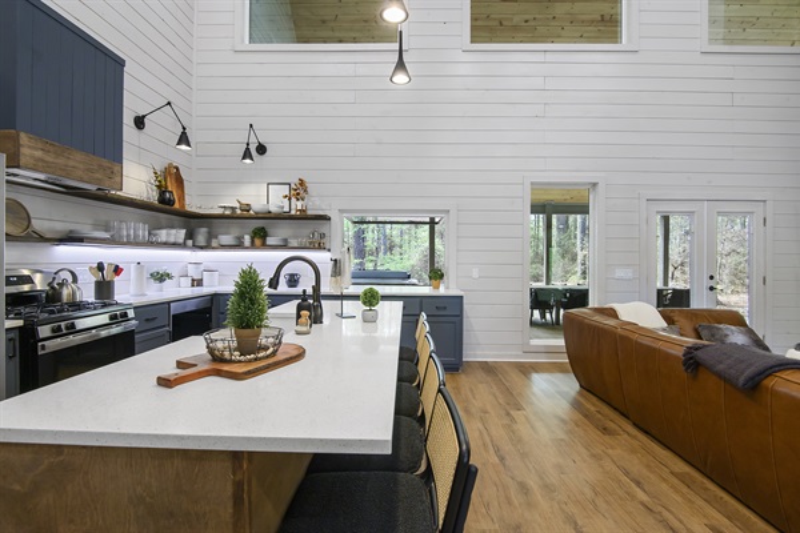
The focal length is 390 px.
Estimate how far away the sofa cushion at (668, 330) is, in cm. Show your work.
Endpoints: (654, 329), (680, 331)
True span ≈ 23.4 cm
Span in pixels = √((680 - 654)² + (331 - 329)²) = 26 px
Depth = focal length · true span / span in pixels = 390 · 23.4 / 26 = 351.0 cm
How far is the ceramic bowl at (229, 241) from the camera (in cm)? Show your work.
Endpoints: (217, 240), (241, 240)
True span ≈ 28.6 cm
Span in pixels = 241 - 217 = 24 px
Depth = focal length · true span / span in pixels = 390 · 28.6 / 24 = 464.8 cm
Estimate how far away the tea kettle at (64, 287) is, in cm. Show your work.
Endpoints: (46, 294), (82, 294)
True span ≈ 26.0 cm
Span in pixels = 82 - 46 = 36 px
Depth = focal length · true span / span in pixels = 390 · 26.0 / 36 = 281.7 cm
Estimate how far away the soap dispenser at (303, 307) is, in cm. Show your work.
Endpoints: (304, 289), (310, 326)
True span ≈ 19.7 cm
Span in pixels = √((310 - 304)² + (326 - 289)²) = 37 px
Depth = focal length · true span / span in pixels = 390 · 19.7 / 37 = 207.6 cm
